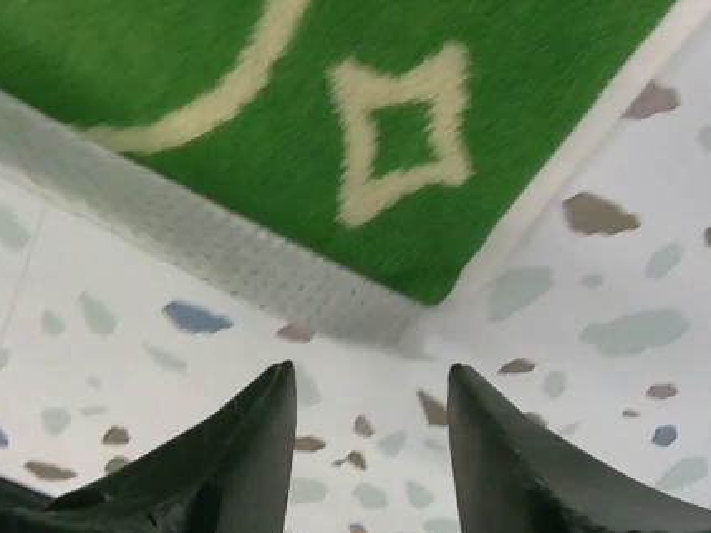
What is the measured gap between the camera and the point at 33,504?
25.6cm

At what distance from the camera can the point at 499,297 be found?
0.574ft

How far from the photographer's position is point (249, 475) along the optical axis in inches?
3.77

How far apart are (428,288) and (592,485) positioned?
9.4 centimetres

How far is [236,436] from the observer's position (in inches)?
3.85

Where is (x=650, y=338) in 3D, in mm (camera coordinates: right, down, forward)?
(82, 20, 177)

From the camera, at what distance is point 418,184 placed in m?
0.151

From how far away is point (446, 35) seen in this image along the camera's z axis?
0.132 metres

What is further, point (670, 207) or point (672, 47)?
point (670, 207)

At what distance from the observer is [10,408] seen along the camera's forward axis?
0.744 ft

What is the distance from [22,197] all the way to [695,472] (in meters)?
0.220

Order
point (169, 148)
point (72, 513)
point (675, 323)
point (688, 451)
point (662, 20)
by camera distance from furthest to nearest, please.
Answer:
point (688, 451) → point (675, 323) → point (169, 148) → point (662, 20) → point (72, 513)

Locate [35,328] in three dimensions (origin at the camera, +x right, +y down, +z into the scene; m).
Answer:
(-0.098, 0.019, 0.202)

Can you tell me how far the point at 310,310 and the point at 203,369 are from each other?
4.5 cm

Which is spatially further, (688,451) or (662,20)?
(688,451)

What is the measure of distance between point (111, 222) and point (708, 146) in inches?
5.82

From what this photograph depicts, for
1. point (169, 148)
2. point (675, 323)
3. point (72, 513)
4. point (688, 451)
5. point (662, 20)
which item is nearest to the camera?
point (72, 513)

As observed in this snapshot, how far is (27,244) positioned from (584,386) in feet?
0.540

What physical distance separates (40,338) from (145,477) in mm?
142

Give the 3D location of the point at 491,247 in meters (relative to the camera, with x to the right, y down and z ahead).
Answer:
(0.035, -0.005, 0.166)

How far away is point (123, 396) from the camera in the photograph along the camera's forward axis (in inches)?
8.52

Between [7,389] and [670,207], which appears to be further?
[7,389]

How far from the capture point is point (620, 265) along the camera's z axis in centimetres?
16.5
